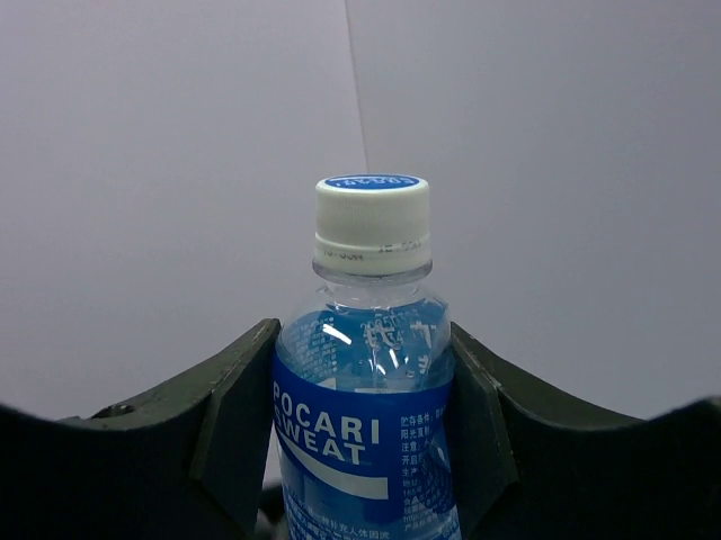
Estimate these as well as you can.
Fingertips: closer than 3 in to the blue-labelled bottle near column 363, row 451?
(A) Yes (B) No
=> (A) Yes
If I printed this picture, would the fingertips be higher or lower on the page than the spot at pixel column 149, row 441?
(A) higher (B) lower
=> (A) higher
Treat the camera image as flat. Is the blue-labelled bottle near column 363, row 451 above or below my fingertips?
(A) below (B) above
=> (A) below
